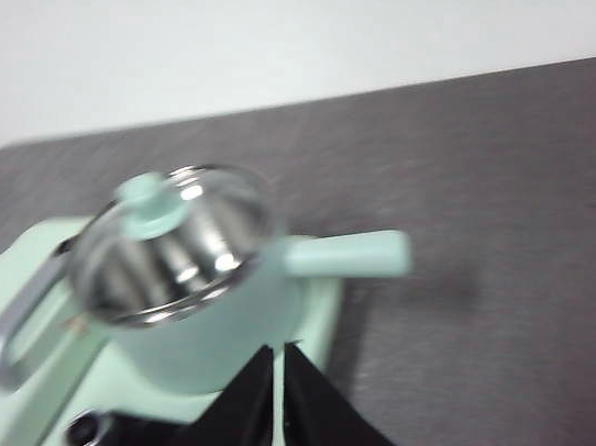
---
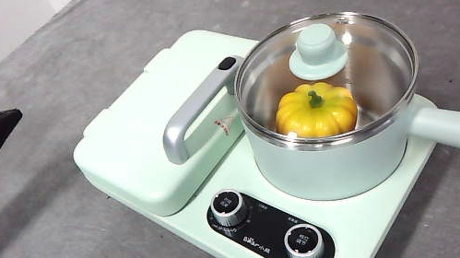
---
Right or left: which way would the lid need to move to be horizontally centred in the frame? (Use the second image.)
left
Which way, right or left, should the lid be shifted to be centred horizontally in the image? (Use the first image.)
right
